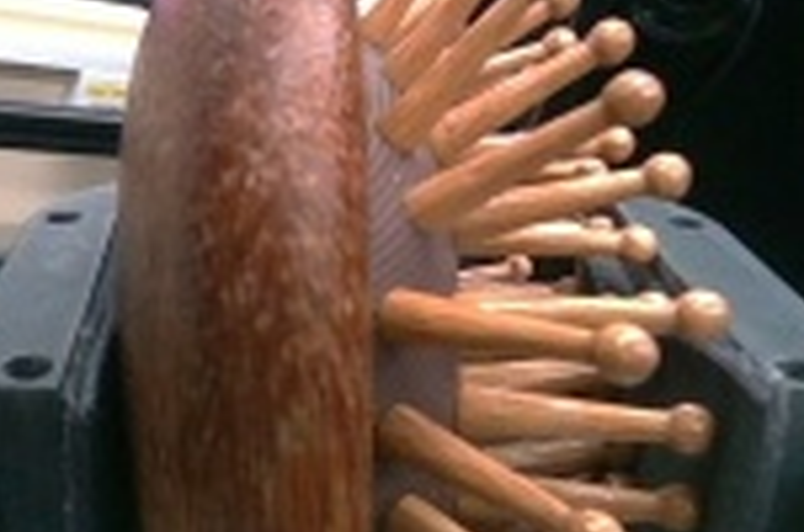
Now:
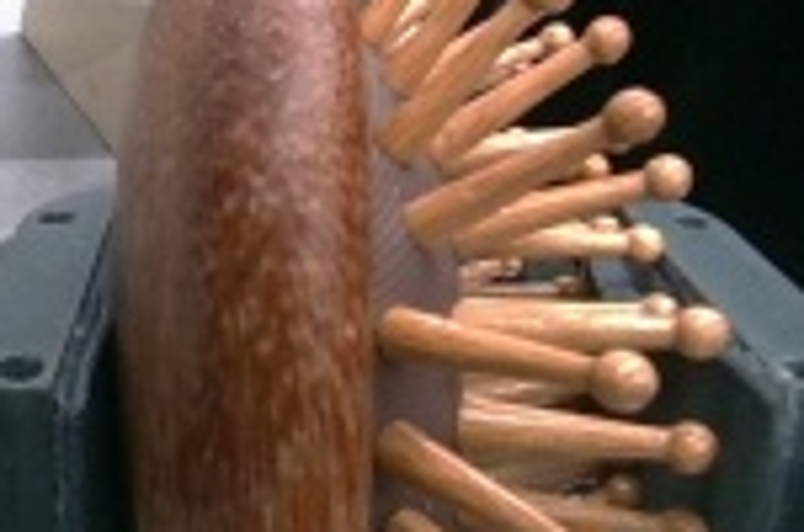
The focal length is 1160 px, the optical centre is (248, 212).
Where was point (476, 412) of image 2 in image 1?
moved
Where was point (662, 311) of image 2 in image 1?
on the gripper
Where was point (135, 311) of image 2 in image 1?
on the gripper
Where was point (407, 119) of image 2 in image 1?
moved
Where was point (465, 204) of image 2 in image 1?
moved
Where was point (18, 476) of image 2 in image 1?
on the gripper
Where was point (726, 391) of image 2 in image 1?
on the gripper
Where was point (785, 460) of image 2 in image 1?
on the gripper
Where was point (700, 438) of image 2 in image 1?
on the gripper
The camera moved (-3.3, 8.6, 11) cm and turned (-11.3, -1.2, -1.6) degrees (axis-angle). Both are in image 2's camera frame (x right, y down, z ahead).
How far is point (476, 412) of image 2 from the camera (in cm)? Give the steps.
In image 1: it moved, so can't triangulate
Estimated depth ≈ 9.0 cm
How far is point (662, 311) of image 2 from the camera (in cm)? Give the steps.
In image 1: it moves with the camera, so can't triangulate
Estimated depth ≈ 8.7 cm
